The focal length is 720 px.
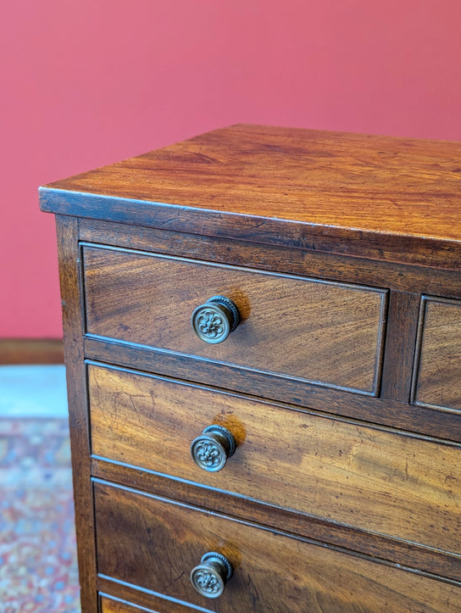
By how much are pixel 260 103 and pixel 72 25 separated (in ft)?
1.54

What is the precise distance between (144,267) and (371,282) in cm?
24

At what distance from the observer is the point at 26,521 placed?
1.60 metres

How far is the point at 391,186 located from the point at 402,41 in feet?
2.82

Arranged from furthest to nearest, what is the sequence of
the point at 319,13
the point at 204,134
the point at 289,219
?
the point at 319,13 → the point at 204,134 → the point at 289,219

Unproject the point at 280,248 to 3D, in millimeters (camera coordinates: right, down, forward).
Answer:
(48, -55, 684)

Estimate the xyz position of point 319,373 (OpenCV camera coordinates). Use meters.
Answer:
(0.09, 0.07, 0.71)

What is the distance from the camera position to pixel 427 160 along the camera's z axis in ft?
2.95

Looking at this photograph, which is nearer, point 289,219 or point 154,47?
point 289,219

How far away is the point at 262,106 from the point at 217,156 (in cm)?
77

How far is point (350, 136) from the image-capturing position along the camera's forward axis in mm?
1058

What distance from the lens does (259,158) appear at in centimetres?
90

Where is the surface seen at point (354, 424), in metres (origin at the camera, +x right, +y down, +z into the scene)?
(0.12, 0.12, 0.72)

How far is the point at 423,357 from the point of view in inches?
26.2

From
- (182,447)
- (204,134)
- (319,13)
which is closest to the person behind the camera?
(182,447)

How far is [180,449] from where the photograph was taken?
2.69 ft

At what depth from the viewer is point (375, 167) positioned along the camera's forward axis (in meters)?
0.86

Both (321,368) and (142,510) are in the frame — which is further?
(142,510)

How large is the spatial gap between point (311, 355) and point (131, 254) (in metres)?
0.21

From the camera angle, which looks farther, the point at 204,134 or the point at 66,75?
the point at 66,75

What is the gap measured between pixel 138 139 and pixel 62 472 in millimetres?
831

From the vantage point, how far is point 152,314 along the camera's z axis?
0.77m

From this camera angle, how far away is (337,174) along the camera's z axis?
0.83 meters
